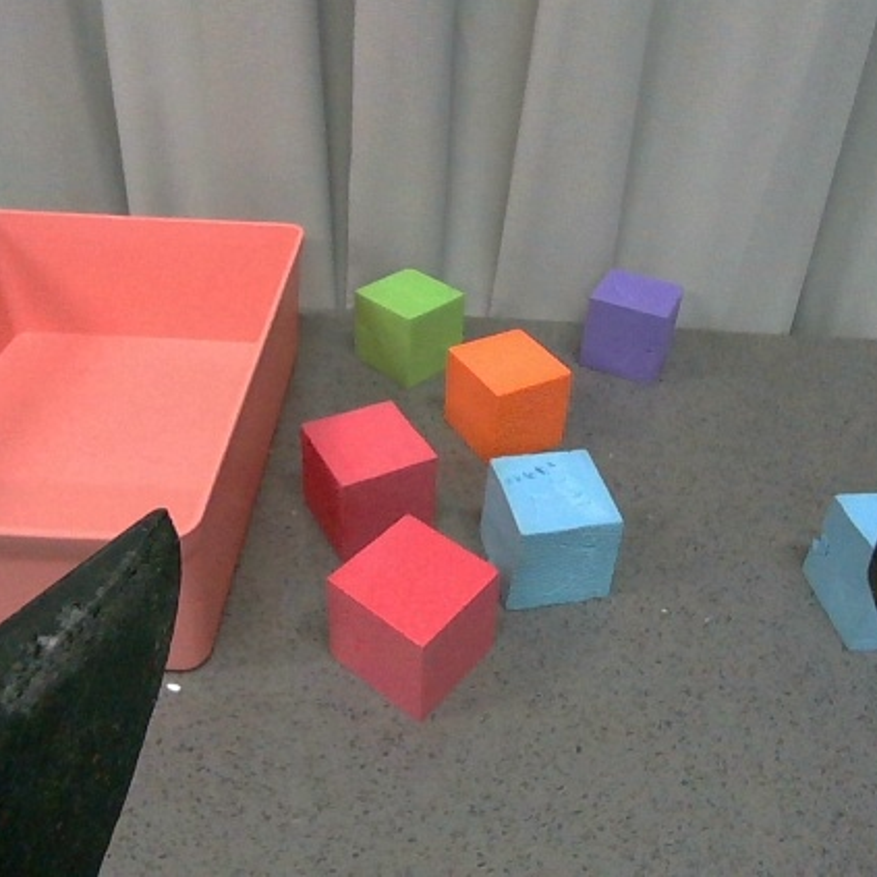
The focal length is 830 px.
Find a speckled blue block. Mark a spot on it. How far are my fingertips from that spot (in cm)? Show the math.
Where the fingertips would meet: at (526, 541), depth ≈ 10.2 cm
Speckled blue block: at (552, 523), depth ≈ 42.5 cm
Ahead = object depth - fingertip depth = 42.5 - 10.2 = 32.3 cm
Right of the fingertips ≈ 4.6 cm
Down from the fingertips ≈ 4.9 cm
Straight-line distance = sqrt(ahead^2 + right^2 + down^2) = sqrt(32.3^2 + 4.6^2 + 4.9^2) = 33.0 cm
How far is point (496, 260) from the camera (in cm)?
70.9
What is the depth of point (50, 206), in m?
0.686
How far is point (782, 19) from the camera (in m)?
0.588
